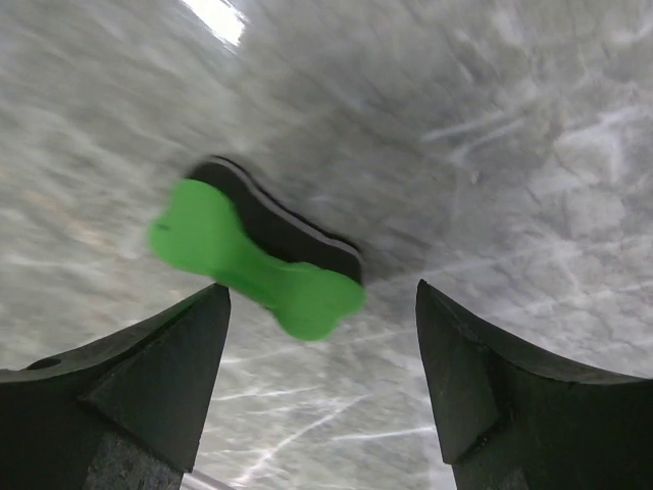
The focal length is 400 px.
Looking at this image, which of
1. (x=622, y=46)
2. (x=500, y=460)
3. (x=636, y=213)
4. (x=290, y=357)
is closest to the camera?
(x=500, y=460)

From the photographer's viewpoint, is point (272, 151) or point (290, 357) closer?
point (272, 151)

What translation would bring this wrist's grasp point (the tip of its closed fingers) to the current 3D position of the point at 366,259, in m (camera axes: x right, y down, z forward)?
(0.018, -0.012, 0.003)

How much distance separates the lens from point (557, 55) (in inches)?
4.23

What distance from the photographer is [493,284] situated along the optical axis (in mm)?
155

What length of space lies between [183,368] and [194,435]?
0.078 feet

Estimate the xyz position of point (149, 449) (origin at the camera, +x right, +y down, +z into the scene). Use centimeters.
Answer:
(-4.0, 4.5, 8.7)

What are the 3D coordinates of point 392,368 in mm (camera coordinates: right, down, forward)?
(27, 59, 189)

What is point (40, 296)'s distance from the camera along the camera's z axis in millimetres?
178

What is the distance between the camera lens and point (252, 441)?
23.9 cm

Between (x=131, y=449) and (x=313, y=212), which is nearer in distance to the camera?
(x=131, y=449)

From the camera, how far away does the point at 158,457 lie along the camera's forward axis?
0.09 metres

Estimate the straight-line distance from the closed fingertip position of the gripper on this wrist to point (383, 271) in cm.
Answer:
2.6

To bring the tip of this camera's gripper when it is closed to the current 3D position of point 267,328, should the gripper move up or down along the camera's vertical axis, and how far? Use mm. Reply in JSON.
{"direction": "down", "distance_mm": 20}

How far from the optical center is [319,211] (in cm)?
14.2

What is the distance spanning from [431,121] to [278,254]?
0.07 metres

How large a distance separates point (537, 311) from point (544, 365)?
0.10 meters

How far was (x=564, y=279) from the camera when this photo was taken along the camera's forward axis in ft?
0.50

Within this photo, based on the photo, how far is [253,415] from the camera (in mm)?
223

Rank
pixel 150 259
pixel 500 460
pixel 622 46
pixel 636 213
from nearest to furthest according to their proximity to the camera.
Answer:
pixel 500 460
pixel 622 46
pixel 636 213
pixel 150 259

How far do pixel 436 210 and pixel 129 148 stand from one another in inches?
4.16

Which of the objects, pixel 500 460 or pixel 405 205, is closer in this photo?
pixel 500 460

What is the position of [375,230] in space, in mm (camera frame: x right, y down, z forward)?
(15, -5, 145)

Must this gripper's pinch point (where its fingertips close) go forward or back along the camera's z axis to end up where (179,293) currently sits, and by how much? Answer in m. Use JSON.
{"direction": "forward", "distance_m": 0.022}

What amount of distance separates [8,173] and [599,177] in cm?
20.2

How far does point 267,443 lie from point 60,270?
0.15 metres

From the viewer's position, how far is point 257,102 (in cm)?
12.1
